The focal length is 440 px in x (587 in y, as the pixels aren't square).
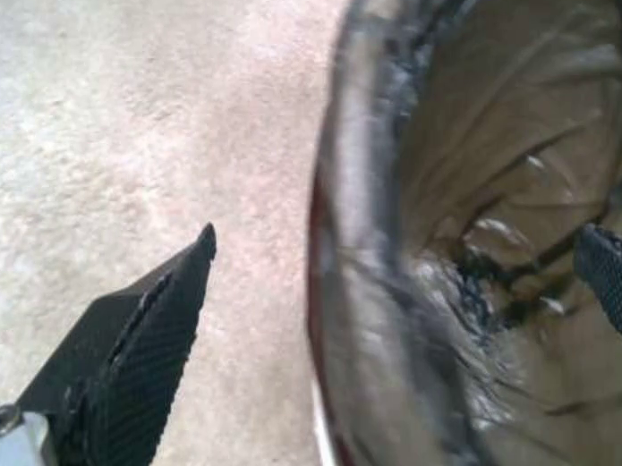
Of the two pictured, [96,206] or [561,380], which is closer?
[561,380]

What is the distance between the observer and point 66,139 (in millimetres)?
406

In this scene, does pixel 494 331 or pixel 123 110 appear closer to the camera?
pixel 494 331

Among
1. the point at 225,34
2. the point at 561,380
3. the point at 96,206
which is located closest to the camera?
the point at 561,380

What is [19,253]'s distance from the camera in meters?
0.373

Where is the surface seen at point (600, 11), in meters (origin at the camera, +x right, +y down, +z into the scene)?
(0.154, -0.089, 0.217)

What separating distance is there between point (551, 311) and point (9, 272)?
0.430 metres

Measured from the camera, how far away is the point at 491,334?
0.348m

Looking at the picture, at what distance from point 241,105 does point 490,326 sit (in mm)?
281

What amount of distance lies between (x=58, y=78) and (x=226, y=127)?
153mm

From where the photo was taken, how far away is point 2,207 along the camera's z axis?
0.381 m

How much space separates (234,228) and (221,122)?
87 millimetres

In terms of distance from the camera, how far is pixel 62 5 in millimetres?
445

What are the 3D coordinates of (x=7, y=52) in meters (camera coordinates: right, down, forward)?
(-0.274, -0.123, 0.423)

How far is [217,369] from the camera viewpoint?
0.360 m

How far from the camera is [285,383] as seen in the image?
0.359 metres

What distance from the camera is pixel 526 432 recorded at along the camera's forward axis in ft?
1.084

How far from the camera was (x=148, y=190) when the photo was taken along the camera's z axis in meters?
0.402

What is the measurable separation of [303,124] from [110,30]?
0.654 feet

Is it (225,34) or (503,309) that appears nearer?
(503,309)

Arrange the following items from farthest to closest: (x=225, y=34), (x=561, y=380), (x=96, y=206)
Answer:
(x=225, y=34) → (x=96, y=206) → (x=561, y=380)

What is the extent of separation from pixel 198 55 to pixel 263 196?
0.137 meters

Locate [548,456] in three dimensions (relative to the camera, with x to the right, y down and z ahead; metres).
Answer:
(0.184, 0.131, 0.323)
